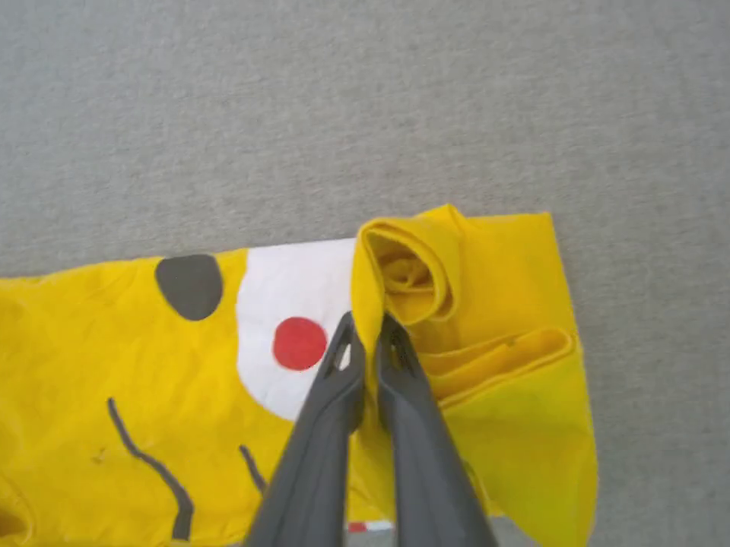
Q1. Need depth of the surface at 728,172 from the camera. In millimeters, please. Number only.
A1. 134

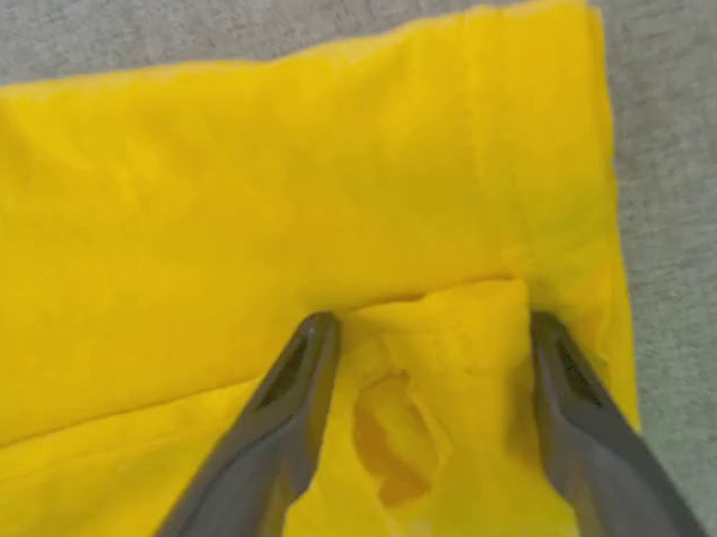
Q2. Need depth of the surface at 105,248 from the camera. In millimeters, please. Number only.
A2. 104

